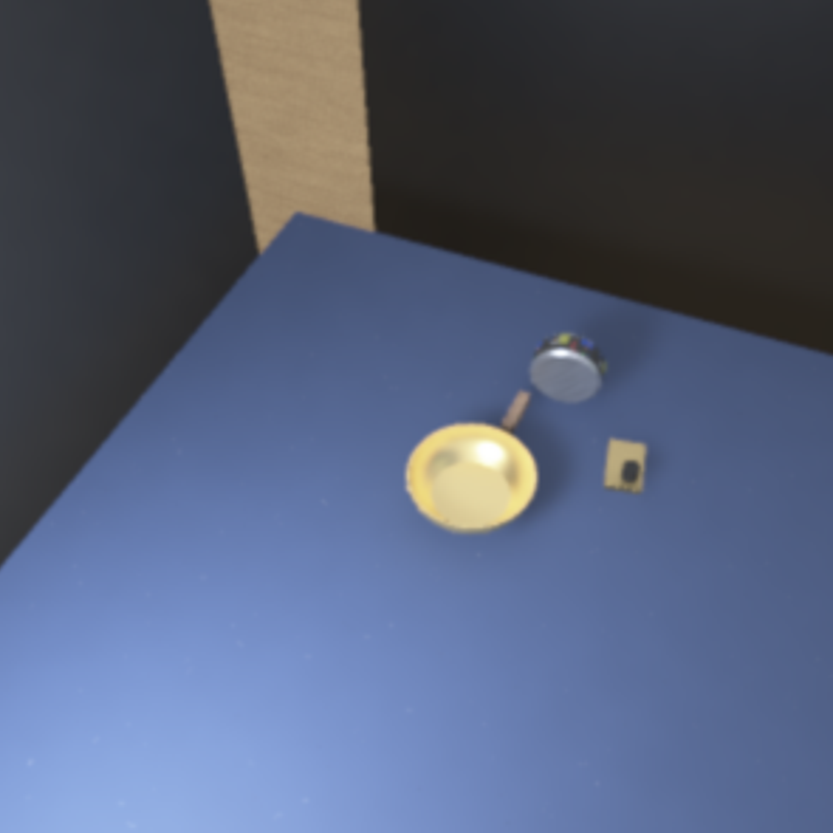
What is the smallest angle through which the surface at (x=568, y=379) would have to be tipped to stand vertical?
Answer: about 0°
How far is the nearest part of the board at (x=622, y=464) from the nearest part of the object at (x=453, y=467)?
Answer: about 3.4 inches
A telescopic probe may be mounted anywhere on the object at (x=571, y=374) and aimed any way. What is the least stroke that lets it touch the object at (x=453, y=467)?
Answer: about 3.9 inches
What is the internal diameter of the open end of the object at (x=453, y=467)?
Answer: about 5.3 inches
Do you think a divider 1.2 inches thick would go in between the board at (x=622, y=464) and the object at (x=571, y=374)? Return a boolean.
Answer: true
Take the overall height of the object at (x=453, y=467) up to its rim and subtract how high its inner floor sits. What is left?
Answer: about 1.4 inches
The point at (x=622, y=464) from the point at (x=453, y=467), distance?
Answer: about 7.5 inches
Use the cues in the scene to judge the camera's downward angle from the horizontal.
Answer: about 50°
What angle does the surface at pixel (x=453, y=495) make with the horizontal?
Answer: about 0°
